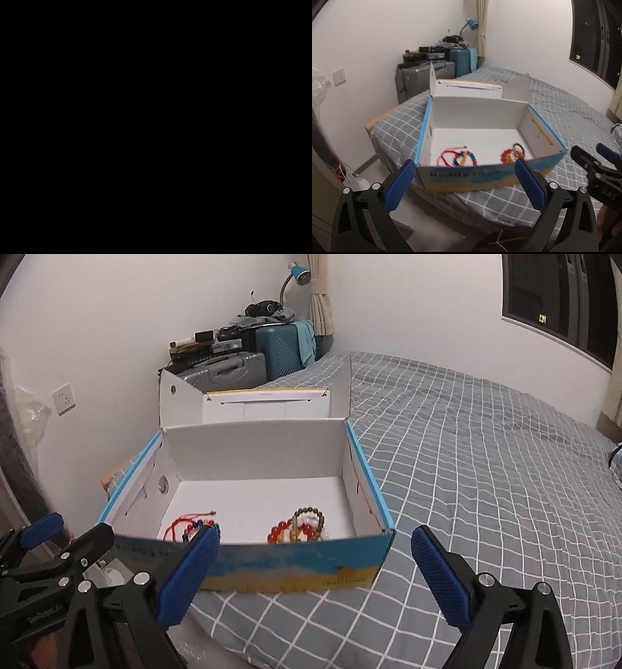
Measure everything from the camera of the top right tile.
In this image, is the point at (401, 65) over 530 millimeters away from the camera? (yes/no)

Yes.

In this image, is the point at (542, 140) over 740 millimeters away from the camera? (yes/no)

No.

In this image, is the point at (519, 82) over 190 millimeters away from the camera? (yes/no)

Yes.

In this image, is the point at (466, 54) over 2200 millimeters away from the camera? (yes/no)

No.

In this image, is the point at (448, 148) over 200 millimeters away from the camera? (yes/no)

Yes.

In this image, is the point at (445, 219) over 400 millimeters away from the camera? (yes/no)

Yes.

